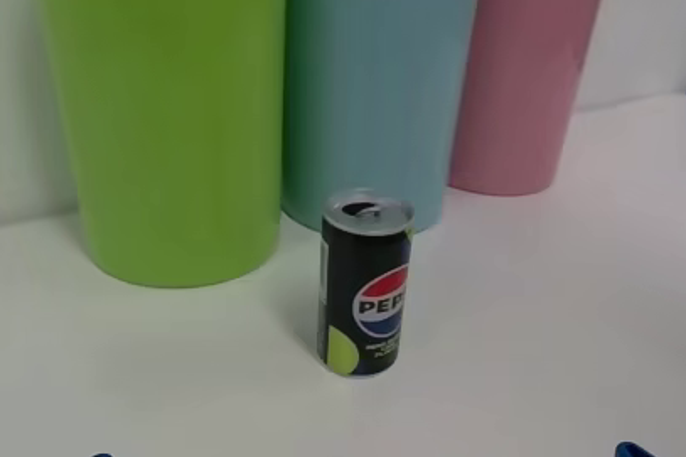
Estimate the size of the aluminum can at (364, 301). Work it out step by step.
True size ≈ 10.8 cm
Endpoints: (362, 377), (367, 200)
Apparent size = sqrt((367 - 362)^2 + (377 - 200)^2) = 177 px
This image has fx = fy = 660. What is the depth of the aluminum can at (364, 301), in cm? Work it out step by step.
Distance from the camera = focal length * true size / apparent size = 660 * 10.8 / 177 = 40.3 cm
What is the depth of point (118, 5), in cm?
36.7
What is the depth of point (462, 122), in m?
0.611
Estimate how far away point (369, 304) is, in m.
0.378
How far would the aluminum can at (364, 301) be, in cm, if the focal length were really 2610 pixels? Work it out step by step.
Distance from the camera = focal length * true size / apparent size = 2610 * 10.8 / 177 = 159.3 cm
